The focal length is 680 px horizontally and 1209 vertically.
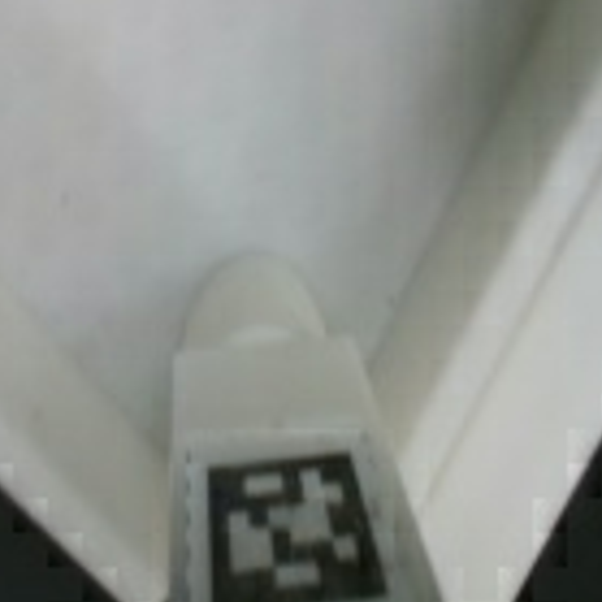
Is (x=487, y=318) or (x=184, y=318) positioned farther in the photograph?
(x=184, y=318)

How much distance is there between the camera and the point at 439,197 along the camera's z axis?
0.141 metres

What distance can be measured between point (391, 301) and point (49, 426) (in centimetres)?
7.0

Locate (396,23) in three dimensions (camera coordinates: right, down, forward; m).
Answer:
(0.018, -0.030, 0.134)

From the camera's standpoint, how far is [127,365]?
0.461 ft

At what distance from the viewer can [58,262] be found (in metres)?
0.135

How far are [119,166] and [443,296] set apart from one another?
64 millimetres

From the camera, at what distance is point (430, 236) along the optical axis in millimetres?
143

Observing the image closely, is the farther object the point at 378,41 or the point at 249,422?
the point at 378,41

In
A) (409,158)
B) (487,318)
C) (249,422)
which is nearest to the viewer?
(249,422)

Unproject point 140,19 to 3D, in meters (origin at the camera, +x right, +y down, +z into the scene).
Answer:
(-0.030, -0.030, 0.128)

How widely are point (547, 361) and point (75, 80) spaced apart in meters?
0.091

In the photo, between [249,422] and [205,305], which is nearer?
[249,422]

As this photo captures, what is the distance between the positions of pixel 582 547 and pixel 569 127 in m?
0.072

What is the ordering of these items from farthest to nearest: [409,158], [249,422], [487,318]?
[409,158] > [487,318] > [249,422]

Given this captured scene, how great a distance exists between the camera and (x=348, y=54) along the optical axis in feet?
0.440

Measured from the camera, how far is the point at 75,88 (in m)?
0.129

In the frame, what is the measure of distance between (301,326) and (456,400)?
31 millimetres

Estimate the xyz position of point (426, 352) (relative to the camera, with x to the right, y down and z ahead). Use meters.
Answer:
(0.023, 0.005, 0.130)

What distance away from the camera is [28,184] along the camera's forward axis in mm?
131

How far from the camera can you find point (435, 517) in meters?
0.125

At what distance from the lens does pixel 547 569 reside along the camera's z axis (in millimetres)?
163
